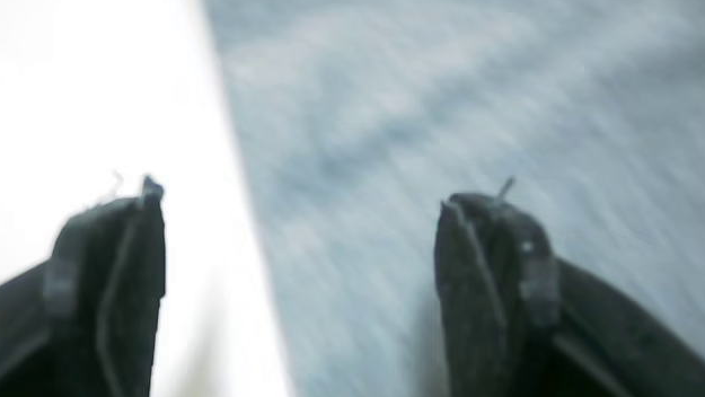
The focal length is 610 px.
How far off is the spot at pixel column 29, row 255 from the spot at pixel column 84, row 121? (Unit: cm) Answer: 4.8 cm
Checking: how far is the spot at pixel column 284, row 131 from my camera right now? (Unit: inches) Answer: 7.9 in
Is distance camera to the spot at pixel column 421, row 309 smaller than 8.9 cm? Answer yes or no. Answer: no
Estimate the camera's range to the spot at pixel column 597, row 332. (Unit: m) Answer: 0.072 m
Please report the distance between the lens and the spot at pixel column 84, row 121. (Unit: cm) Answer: 20.4 cm
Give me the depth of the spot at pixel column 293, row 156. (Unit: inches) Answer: 7.8 in
